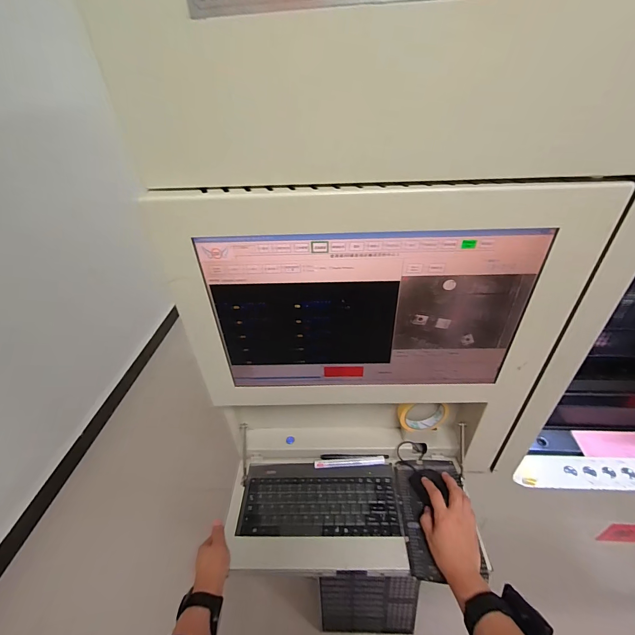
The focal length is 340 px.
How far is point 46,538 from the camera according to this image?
1.330 m

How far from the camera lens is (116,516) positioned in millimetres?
1547

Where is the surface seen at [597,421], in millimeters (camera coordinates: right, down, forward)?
(806, 301, 953)

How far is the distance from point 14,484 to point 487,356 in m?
1.617

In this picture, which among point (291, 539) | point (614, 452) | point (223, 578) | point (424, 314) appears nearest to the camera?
point (424, 314)

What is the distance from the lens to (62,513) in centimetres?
139.7

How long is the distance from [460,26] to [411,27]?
0.105 m

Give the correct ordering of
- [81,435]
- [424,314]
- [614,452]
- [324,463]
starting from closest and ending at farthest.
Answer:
[424,314], [324,463], [614,452], [81,435]

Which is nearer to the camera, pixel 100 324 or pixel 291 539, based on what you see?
pixel 291 539

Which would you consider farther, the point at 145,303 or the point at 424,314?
the point at 145,303

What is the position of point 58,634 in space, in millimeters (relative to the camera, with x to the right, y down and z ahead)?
(-945, 1163, 1237)

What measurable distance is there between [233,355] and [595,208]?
473 millimetres

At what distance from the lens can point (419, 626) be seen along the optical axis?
104.1 cm

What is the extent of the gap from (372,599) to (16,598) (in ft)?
4.091

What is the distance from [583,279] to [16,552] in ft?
6.120

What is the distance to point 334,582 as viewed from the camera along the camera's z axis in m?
1.018

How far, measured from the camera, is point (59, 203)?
1194 mm

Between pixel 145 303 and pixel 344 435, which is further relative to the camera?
pixel 145 303

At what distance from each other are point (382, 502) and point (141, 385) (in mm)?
1606

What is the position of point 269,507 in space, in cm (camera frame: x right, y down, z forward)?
(-8.5, 34.2, 60.1)

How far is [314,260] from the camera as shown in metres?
0.402

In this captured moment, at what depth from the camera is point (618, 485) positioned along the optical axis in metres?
0.686

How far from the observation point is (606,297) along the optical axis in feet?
1.348
